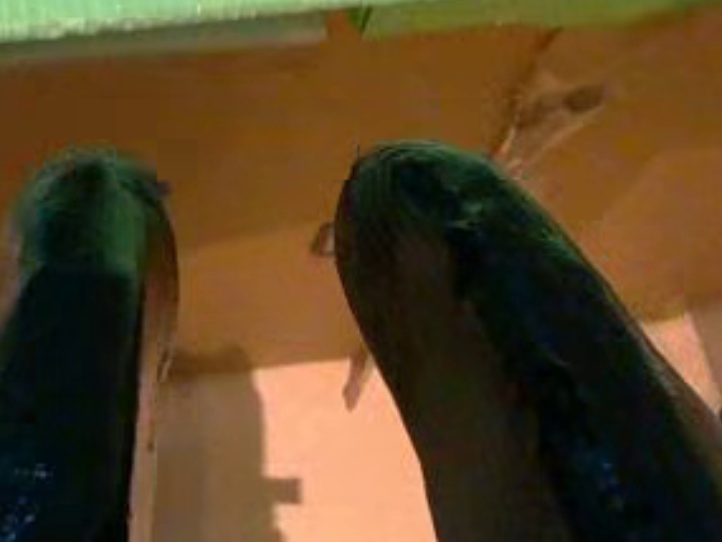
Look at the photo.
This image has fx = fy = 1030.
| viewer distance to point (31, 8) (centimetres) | 16.0 |
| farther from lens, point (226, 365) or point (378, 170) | point (226, 365) |
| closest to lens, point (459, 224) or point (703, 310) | point (459, 224) |
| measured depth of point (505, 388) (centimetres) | 7.1 |
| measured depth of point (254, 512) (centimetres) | 70.5 |
